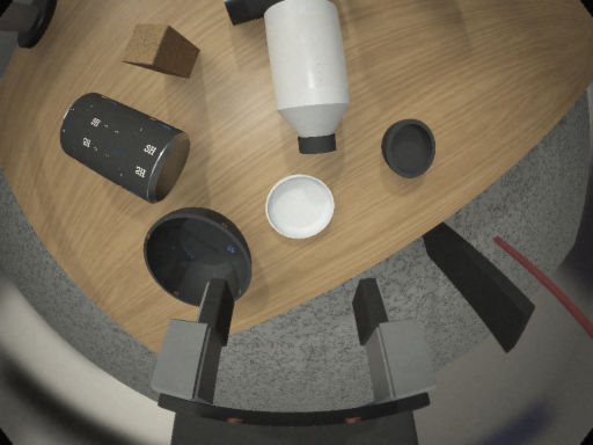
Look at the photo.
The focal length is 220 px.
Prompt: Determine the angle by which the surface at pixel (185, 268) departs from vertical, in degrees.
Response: 32

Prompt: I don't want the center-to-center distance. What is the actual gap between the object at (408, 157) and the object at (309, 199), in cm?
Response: 6.2

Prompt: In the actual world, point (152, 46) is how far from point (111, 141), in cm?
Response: 7.5

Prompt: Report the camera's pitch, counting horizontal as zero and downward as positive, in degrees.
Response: 63

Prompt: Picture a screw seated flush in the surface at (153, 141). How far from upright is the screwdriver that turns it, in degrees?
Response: 45

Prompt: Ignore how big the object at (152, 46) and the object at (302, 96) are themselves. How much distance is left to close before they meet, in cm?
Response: 6.1

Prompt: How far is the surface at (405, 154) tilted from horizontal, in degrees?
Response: 0

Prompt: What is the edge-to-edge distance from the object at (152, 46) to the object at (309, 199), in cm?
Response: 13.1

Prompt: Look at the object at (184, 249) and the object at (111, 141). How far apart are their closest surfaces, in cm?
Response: 1.3

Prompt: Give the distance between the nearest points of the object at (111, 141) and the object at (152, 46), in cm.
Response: 3.6

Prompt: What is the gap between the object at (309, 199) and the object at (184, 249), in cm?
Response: 2.9

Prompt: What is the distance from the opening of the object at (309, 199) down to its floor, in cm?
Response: 1.0

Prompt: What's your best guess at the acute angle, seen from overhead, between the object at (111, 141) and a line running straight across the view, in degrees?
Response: 31

